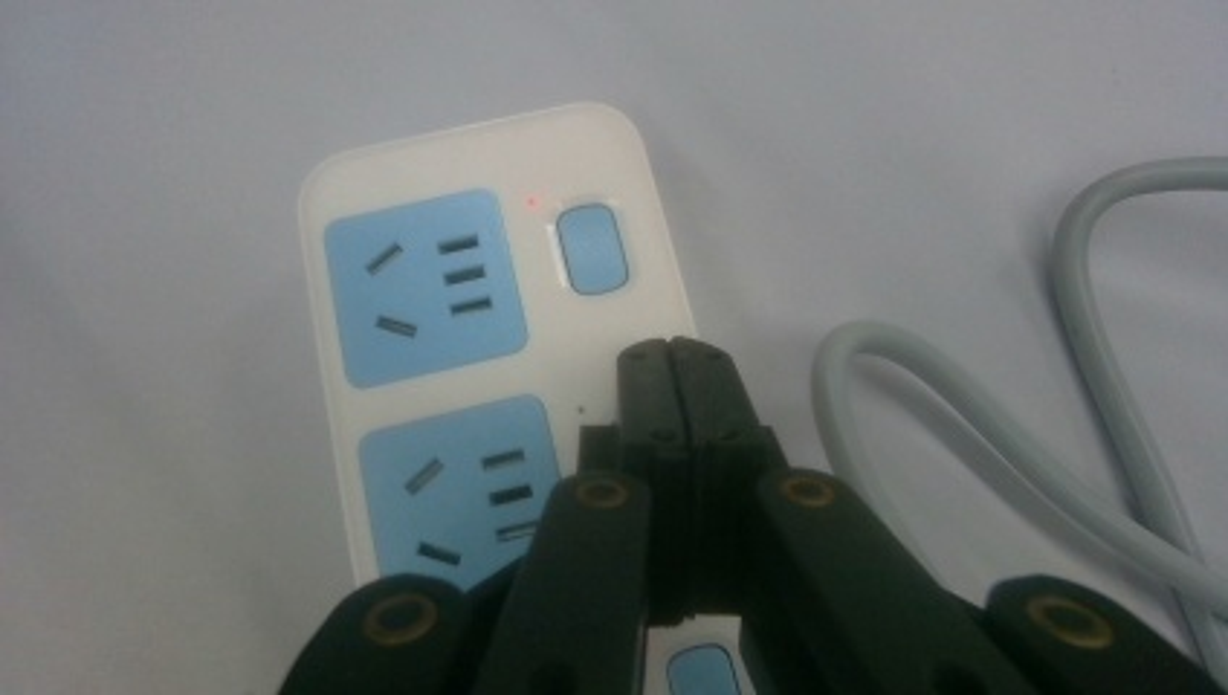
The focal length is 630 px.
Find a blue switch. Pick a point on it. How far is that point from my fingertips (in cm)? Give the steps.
Where the fingertips would meet: at (662, 384), depth ≈ 11.2 cm
Blue switch: at (589, 238), depth ≈ 12.3 cm
Forward = object depth − fingertip depth = 12.3 − 11.2 = 1.1 cm
Right of the fingertips ≈ -1.3 cm
Down from the fingertips ≈ -2.8 cm
Distance = √(forward² + right² + down²) = √(1.1² + (-1.3)² + (-2.8)²) = 3.3 cm
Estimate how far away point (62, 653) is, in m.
0.132
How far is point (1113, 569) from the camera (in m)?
0.142
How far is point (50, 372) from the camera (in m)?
0.142
